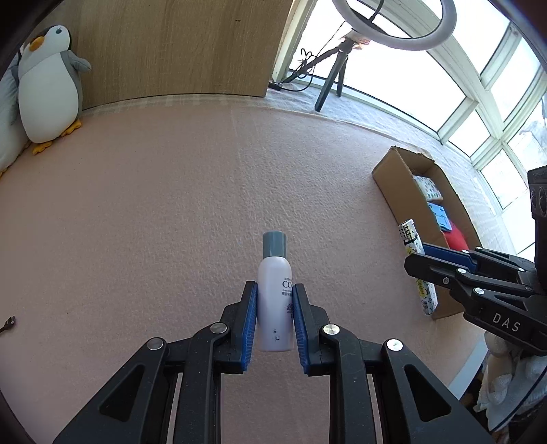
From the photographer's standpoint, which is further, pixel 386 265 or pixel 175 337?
pixel 386 265

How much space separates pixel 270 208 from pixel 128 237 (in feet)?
0.47

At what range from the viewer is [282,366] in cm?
14.5

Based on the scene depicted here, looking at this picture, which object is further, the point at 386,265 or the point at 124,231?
the point at 386,265

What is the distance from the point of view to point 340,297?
0.620 feet

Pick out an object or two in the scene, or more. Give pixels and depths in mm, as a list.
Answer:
- lighter (412, 239): 132 mm
- open cardboard box (390, 178): 271 mm
- small pale lilac bottle (274, 294): 107 mm

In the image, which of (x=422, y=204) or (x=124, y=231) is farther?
(x=422, y=204)

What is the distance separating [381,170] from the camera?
28.5 centimetres

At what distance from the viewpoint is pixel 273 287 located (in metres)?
0.11

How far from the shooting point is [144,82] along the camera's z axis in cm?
24.2

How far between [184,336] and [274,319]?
0.08m

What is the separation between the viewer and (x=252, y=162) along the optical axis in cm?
24.2

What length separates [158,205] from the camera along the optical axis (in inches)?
7.11

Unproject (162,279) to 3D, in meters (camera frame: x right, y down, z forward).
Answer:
(-0.091, 0.038, 0.152)

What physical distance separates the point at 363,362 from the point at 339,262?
0.513 ft

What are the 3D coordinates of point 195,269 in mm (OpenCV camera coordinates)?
(-66, 30, 164)

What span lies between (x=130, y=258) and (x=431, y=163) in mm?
491

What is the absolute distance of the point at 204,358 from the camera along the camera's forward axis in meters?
0.06
